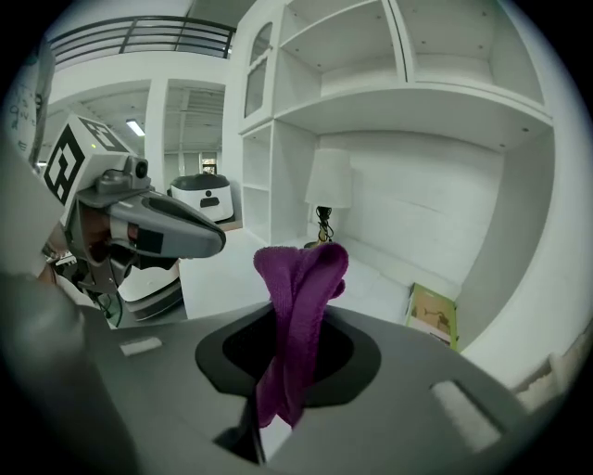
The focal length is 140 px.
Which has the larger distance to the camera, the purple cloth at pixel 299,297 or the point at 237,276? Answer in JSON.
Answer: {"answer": "point at 237,276"}
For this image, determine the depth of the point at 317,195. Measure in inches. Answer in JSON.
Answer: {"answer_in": 16.5}
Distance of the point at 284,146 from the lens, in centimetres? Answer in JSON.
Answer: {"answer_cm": 47.2}
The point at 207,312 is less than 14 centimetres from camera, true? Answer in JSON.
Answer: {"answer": false}
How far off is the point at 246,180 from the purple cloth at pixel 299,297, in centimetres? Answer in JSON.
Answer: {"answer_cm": 72.3}
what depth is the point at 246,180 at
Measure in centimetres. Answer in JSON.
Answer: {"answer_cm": 68.5}
